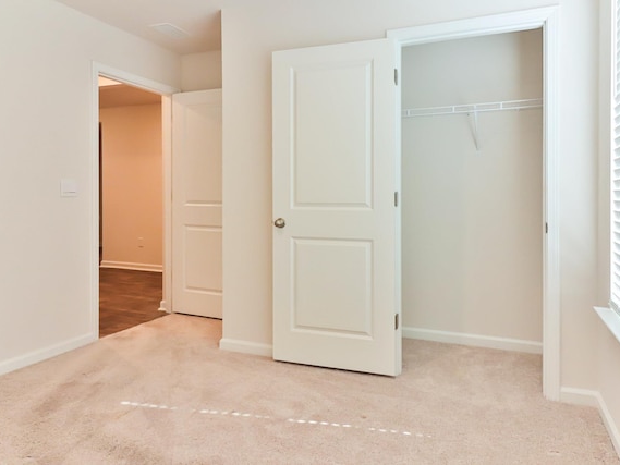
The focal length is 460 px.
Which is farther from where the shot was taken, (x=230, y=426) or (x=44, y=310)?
(x=44, y=310)

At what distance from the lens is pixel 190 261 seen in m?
4.27

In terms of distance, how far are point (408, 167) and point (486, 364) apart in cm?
151

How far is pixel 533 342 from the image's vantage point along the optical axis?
320 centimetres

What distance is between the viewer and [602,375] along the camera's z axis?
2.27 metres

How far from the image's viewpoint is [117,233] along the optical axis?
707 centimetres

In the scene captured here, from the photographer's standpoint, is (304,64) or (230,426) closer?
(230,426)

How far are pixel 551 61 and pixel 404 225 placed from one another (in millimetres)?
1528

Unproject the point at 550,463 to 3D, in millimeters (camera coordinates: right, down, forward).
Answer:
(966, 927, 1847)

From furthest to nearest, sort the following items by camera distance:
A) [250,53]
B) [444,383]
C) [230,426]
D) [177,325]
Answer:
[177,325], [250,53], [444,383], [230,426]

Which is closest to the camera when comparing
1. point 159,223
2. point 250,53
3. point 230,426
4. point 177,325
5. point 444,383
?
point 230,426

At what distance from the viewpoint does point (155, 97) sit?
6232mm

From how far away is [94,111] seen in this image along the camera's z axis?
3.45 meters

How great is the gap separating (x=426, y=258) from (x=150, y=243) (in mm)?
4619

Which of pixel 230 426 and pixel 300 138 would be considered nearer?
pixel 230 426

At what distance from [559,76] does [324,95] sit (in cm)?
128

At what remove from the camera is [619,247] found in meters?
1.98

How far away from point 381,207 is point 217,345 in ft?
5.26

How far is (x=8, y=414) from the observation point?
7.39ft

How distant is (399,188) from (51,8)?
103 inches

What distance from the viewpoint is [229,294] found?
10.8 feet

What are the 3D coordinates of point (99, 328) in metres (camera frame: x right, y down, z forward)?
(-1.75, 0.80, 3.83)

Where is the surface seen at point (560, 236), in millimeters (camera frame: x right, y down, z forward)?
(1306, 22, 2399)
